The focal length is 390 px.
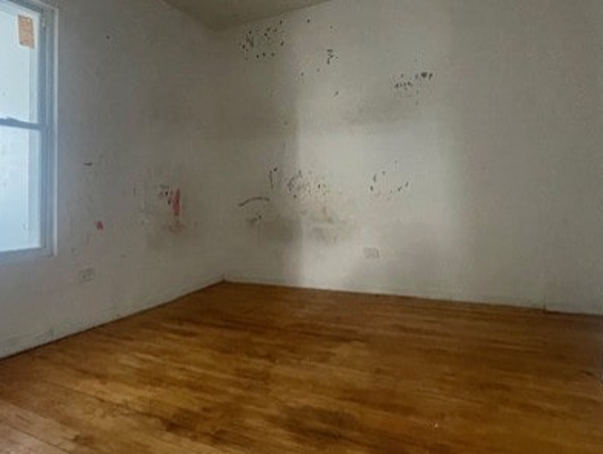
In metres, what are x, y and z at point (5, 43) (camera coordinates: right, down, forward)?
(-1.90, -1.17, 2.18)

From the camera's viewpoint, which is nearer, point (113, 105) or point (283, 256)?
point (113, 105)

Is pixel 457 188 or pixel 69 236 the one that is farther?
pixel 457 188

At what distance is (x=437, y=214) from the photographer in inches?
135

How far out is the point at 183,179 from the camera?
3.65m

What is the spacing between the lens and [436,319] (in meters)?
2.98

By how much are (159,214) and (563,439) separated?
9.69 ft

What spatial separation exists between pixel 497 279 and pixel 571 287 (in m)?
0.46

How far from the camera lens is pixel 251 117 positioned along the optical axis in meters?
3.99

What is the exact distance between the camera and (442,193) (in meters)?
3.39

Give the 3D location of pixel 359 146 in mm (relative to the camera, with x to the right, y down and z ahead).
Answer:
(517, -765, 3607)

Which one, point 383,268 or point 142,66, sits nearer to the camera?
point 142,66

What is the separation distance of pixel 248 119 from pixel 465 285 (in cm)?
255

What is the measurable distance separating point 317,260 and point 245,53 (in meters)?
2.30

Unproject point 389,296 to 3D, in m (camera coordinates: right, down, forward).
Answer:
(0.74, 0.57, 3.60)

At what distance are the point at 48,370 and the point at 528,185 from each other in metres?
3.47

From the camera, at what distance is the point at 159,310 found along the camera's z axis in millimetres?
3267

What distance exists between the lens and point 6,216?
7.47ft

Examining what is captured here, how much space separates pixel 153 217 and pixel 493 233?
2812 millimetres

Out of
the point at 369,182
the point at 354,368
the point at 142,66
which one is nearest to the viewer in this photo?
the point at 354,368

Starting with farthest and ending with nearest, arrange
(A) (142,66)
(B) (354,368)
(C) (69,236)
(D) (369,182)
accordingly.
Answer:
1. (D) (369,182)
2. (A) (142,66)
3. (C) (69,236)
4. (B) (354,368)

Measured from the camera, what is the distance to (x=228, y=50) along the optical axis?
13.2 ft

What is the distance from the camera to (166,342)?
254 centimetres
